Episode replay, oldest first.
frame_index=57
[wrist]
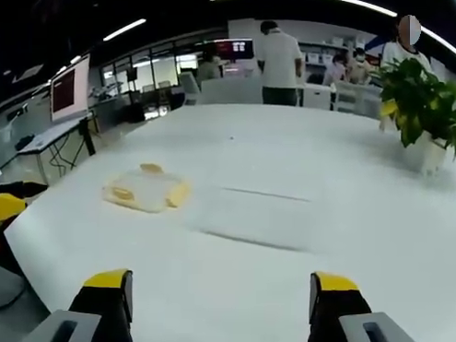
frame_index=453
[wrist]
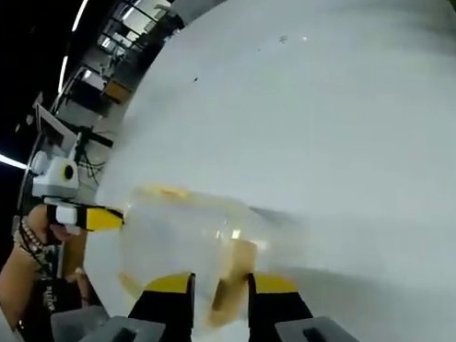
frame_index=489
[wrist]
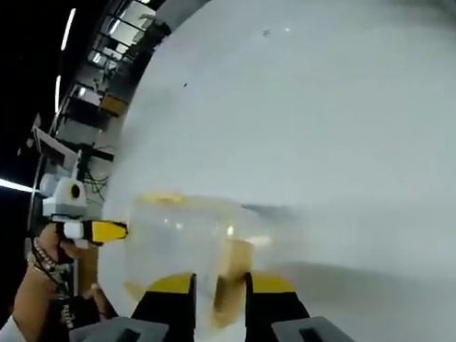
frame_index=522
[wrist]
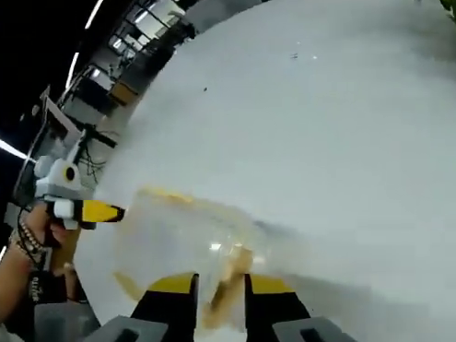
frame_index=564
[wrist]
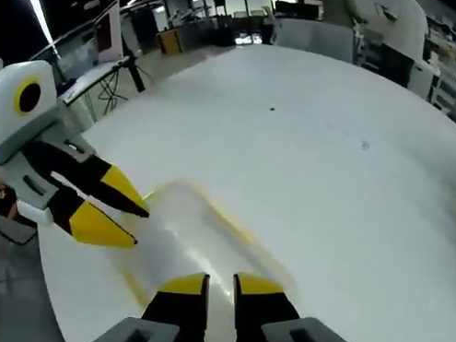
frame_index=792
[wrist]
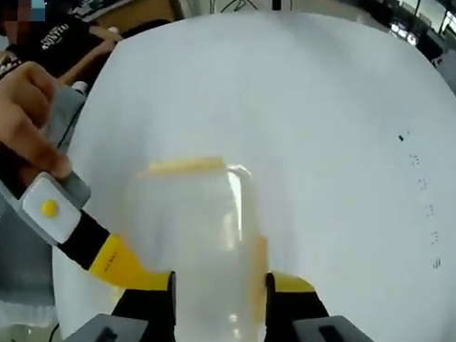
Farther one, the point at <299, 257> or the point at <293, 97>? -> The point at <293, 97>
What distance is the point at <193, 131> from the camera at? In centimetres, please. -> 25.7 centimeters
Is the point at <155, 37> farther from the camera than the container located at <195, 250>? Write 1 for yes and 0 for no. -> 1
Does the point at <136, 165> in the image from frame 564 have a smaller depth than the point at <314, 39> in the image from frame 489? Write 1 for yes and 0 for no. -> 0
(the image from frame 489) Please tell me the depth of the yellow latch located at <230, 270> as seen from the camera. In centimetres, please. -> 11.0 centimeters
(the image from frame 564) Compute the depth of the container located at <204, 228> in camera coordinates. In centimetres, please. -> 24.6 centimeters
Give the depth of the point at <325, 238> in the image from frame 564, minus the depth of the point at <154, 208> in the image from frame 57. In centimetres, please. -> -10.3 centimeters
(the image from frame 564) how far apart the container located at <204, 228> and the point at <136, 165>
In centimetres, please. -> 20.1 centimeters
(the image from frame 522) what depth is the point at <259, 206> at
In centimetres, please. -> 20.9 centimeters
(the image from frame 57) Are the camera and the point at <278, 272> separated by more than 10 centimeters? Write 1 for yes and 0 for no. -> 1
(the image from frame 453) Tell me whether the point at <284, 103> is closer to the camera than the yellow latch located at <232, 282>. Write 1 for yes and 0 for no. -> 0
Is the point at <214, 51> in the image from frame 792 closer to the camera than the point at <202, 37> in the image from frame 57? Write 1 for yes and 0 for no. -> 1
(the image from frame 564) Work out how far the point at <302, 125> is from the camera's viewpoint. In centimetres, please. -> 36.5 centimeters
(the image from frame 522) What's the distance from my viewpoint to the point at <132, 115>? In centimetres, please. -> 74.5 centimeters
